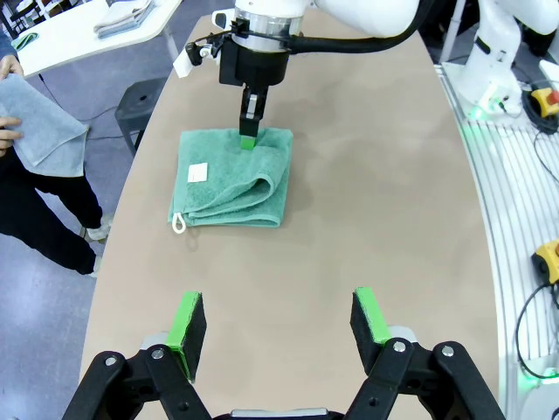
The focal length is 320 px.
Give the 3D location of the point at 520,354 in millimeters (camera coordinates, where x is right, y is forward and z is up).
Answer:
(454, 428, -261)

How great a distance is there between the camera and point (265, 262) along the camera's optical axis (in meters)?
0.427

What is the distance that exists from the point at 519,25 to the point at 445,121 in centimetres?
35.8

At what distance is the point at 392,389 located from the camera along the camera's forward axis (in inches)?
2.96

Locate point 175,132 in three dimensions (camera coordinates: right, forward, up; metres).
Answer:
(-0.191, 0.557, 0.155)

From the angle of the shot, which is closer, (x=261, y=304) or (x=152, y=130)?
(x=261, y=304)

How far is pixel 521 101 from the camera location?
0.676 metres

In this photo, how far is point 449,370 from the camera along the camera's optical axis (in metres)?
0.079

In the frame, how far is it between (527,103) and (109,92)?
2506 mm

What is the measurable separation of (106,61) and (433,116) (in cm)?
277.2

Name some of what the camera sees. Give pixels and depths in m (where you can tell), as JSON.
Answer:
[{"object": "green towel", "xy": [237, 179], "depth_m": 0.470}, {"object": "blue towel", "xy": [44, 131]}]

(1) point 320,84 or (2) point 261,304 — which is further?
(1) point 320,84

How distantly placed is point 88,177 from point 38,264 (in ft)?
2.008

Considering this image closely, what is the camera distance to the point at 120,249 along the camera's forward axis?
0.454 metres

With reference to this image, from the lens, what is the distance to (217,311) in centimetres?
40.1

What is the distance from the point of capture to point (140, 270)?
1.426 feet

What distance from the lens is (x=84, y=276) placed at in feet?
4.577
